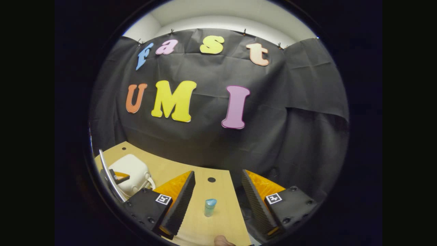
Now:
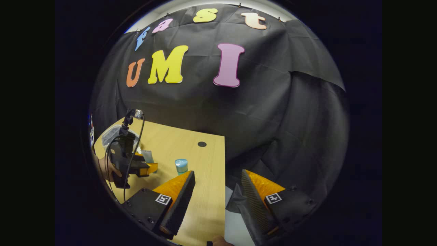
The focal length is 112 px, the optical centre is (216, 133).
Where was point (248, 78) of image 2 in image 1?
[251, 118]
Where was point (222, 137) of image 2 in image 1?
[227, 171]
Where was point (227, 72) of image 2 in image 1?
[234, 116]
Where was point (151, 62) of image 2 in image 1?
[155, 92]
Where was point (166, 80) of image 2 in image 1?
[173, 117]
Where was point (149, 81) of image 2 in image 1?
[153, 113]
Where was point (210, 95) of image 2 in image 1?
[217, 136]
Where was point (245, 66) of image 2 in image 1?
[249, 108]
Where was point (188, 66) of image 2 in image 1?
[196, 106]
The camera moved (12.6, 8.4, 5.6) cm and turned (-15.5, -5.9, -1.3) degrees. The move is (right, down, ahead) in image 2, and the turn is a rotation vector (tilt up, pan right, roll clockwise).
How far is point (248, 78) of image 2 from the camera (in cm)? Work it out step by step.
Same point in image 1: (251, 118)
Lens distortion: too large to triangulate
Depth by eye ≈ 61.5 cm
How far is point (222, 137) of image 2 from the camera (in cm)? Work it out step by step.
Same point in image 1: (227, 171)
Lens distortion: too large to triangulate
Depth by eye ≈ 82.5 cm
